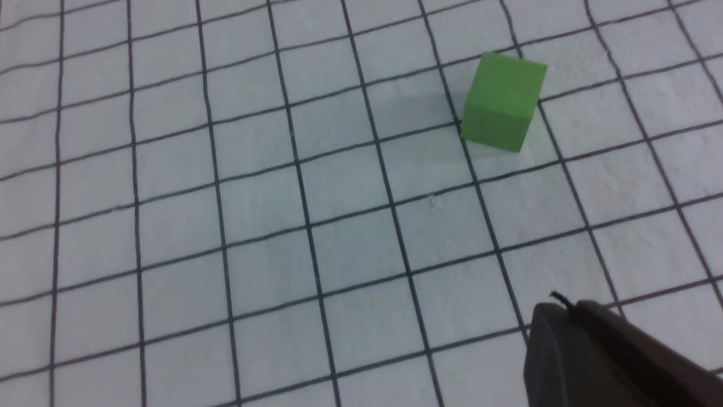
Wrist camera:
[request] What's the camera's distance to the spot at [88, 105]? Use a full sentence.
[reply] The spot at [88, 105] has a depth from the camera of 35.9 centimeters.
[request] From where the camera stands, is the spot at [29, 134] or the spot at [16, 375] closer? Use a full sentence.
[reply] Of the spot at [16, 375] and the spot at [29, 134], the one nearer the lens is the spot at [16, 375].
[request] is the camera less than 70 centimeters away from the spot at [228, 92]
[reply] Yes.
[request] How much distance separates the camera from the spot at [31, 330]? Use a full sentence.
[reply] The spot at [31, 330] lies at roughly 30.1 centimeters from the camera.
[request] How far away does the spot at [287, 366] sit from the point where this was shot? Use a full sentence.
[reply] The camera's distance to the spot at [287, 366] comes out to 27.5 centimeters.
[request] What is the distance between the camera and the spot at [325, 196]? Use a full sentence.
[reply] In camera coordinates, the spot at [325, 196] has a depth of 31.0 centimeters.
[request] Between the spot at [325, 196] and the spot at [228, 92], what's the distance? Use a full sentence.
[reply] The segment joining the spot at [325, 196] and the spot at [228, 92] has a length of 10.3 centimeters.
